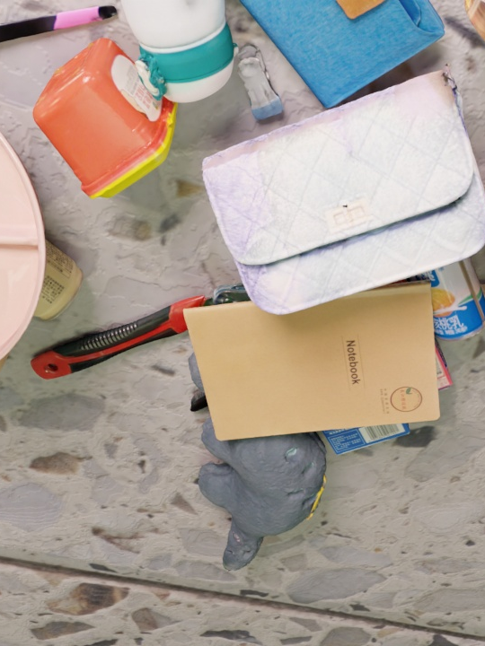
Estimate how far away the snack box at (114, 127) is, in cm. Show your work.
Edge pixels: (67, 61), (152, 170)
Physical size: about 9.7 cm
Apparent size = sqrt((152 - 67)^2 + (170 - 61)^2) = 138 px
Focal length: about 820 px
Depth = focal length * physical size / apparent size = 820 * 9.7 / 138 = 57.6 cm
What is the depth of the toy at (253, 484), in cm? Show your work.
Edge pixels: (237, 439), (237, 570)
Physical size: about 13.8 cm
Apparent size = 570 - 439 = 131 px
Depth = focal length * physical size / apparent size = 820 * 13.8 / 131 = 86.4 cm
